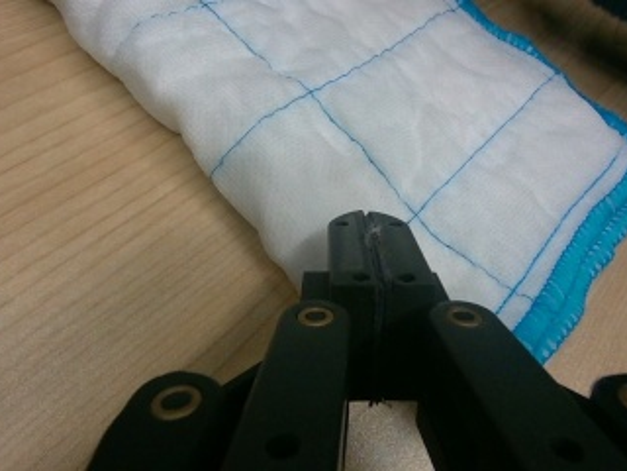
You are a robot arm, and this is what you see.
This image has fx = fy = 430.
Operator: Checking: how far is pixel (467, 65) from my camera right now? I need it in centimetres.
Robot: 16.2 cm.
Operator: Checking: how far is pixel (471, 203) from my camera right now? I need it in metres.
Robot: 0.132 m, roughly.
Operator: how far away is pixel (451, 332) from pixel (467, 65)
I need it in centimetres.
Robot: It's about 12.9 cm.
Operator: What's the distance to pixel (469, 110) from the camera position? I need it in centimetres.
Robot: Maybe 15.1 cm.
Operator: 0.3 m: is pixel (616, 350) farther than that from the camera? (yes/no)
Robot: no
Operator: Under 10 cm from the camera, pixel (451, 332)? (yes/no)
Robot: yes
